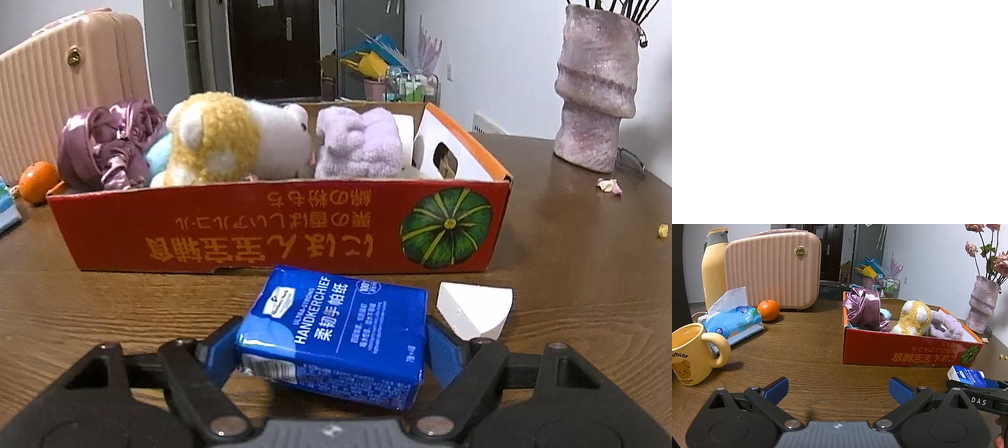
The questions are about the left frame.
Which object lies further away from the lens, the white wedge seen at (474, 308) or the plush toy seen at (234, 139)?
A) the white wedge
B) the plush toy
Answer:
B
Looking at the handkerchief pack seen at (336, 323), how wide is it?
A) 0.02 meters
B) 0.12 meters
C) 0.04 meters
D) 0.07 meters
Answer:
D
distance from camera to the satin cloth seen at (105, 139)?
A) 0.14 meters
B) 0.22 meters
Answer:
B
Q: distance between the white wedge seen at (474, 308) and the plush toy seen at (234, 139)?
A) 0.08 meters
B) 0.06 meters
C) 0.12 meters
D) 0.17 meters
Answer:
D
